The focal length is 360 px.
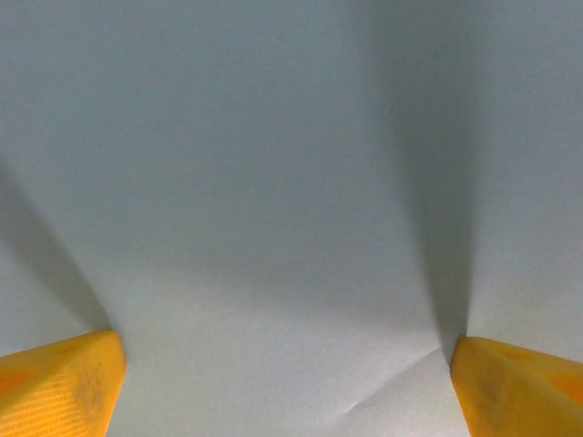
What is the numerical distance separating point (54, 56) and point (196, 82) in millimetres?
28

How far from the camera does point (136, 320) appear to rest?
0.303 ft

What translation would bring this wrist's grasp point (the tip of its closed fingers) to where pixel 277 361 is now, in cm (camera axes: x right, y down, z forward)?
(-0.3, 0.3, 0.2)

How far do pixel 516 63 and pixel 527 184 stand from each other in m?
0.025

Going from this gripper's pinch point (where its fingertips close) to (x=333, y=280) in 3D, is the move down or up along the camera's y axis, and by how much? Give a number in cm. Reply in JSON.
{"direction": "up", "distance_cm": 2.0}

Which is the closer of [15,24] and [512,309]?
[15,24]

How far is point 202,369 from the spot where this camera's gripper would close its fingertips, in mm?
25

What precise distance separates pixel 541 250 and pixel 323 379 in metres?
0.062

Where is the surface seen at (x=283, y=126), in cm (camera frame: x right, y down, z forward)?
(0.0, -1.9, 7.2)

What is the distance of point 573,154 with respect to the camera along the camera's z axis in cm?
7.2

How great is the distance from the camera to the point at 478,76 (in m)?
0.067

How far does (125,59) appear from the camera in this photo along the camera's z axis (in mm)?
69

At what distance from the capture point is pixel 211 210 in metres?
0.080

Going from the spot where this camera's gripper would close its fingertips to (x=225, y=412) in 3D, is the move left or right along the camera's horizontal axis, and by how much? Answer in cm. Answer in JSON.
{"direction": "left", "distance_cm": 1.8}

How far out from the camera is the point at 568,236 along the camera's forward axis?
0.260 ft

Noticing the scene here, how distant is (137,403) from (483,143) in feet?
0.371

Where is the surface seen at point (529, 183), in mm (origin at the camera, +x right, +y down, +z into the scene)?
(52, -8, 75)

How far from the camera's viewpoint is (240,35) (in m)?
0.066

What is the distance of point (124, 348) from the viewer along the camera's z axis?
0.314ft

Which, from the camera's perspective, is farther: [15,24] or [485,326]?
[485,326]

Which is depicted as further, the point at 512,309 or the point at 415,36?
the point at 512,309

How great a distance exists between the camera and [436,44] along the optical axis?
6.6cm

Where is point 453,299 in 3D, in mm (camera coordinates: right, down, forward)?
(41, 19, 86)

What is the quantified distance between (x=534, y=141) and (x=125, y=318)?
10.3 cm
